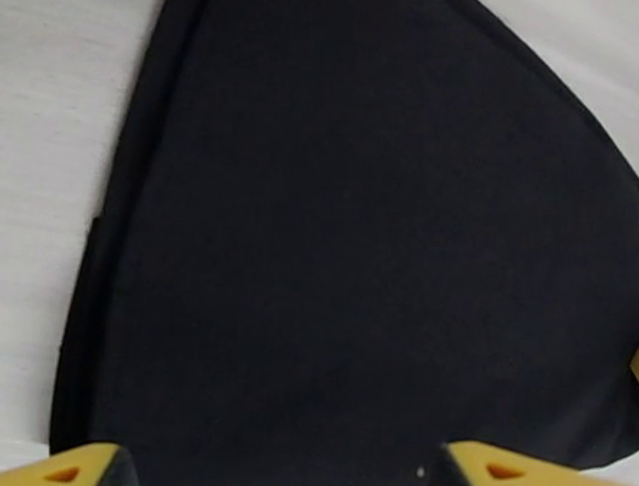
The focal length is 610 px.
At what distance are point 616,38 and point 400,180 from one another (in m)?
0.230

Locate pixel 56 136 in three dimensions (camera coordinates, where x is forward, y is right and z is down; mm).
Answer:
(187, -87, -35)

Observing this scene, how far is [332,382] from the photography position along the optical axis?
0.253m

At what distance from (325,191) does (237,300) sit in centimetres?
5.6

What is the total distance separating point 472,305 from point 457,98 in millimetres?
100

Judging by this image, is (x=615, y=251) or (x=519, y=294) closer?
(x=519, y=294)

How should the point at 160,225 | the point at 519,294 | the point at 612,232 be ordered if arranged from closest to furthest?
the point at 160,225
the point at 519,294
the point at 612,232

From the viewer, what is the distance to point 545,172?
317 mm

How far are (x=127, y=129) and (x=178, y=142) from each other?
1.9 cm

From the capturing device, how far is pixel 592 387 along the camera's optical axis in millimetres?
365

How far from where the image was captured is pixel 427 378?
281 mm

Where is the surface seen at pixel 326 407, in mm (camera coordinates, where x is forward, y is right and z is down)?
(252, 4, 70)

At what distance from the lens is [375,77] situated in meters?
0.251

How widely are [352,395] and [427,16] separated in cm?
17.4

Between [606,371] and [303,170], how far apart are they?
27.3cm

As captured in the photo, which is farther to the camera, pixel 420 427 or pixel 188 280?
pixel 420 427

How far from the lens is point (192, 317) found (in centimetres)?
21.7

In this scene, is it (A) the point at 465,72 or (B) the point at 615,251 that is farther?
(B) the point at 615,251

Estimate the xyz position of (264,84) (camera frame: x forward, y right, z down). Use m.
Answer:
(0.224, -0.020, -0.060)

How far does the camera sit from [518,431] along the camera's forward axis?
32.5cm

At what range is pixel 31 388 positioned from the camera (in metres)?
0.188

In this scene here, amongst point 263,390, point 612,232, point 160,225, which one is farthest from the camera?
point 612,232

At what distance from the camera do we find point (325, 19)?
235mm
